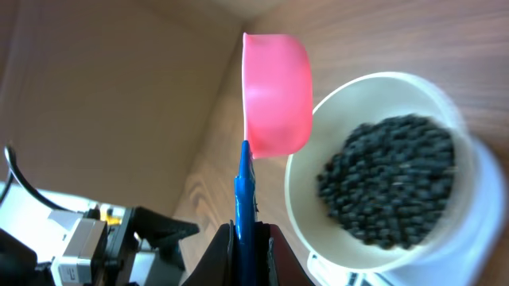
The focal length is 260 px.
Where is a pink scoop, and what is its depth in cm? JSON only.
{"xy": [276, 70], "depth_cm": 12.6}
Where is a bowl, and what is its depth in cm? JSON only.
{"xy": [382, 95], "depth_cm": 23.7}
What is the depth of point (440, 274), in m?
0.209
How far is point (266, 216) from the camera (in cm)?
47.7
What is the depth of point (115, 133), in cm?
83.6
